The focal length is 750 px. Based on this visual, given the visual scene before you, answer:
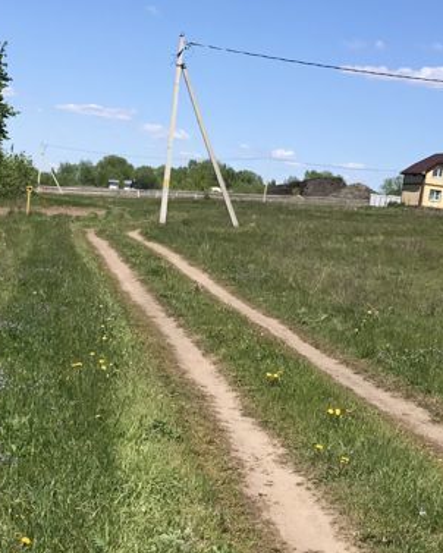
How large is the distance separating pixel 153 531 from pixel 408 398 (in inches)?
241

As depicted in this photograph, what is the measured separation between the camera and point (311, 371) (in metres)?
11.0

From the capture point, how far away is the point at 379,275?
2590cm

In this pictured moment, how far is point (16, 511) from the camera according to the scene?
544 centimetres

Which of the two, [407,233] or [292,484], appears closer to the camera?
[292,484]

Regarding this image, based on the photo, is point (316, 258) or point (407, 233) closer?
point (316, 258)

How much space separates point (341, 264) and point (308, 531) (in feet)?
74.6

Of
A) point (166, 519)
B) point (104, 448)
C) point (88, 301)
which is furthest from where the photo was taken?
point (88, 301)

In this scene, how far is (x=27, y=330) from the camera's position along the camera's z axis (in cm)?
1150

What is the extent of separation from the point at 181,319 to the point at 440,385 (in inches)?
234

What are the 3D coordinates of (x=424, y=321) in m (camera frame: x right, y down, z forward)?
(4.37, 1.01, 16.05)

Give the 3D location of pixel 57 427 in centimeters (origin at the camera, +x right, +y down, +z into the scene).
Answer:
(-160, 149, 725)

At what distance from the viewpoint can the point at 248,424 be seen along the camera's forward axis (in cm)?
886

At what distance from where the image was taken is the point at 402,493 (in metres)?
6.68

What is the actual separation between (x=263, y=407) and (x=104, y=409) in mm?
2205

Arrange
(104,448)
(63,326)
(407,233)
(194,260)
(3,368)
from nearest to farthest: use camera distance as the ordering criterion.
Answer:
1. (104,448)
2. (3,368)
3. (63,326)
4. (194,260)
5. (407,233)

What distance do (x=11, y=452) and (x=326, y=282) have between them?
1626 centimetres

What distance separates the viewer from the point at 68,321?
41.9 ft

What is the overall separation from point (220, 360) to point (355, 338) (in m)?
3.36

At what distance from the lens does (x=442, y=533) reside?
19.8 feet

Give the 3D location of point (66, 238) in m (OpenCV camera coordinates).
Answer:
(-6.68, -1.58, 32.65)

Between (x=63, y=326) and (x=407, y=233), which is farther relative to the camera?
(x=407, y=233)

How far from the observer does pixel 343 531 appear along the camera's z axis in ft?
19.9
